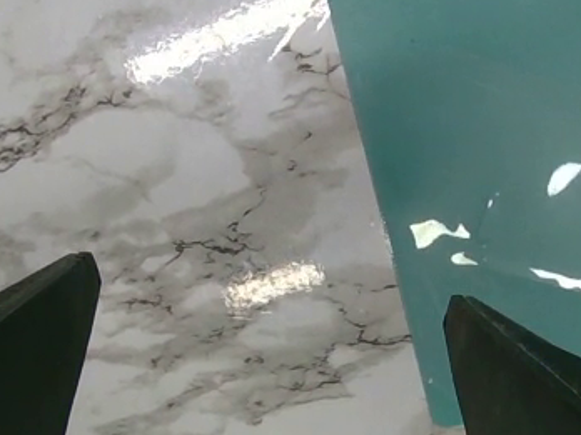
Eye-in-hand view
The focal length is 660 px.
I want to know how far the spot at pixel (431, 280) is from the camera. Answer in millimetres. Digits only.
274
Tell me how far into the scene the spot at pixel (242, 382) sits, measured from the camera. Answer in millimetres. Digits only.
289
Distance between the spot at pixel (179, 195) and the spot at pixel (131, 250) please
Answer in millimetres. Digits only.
32
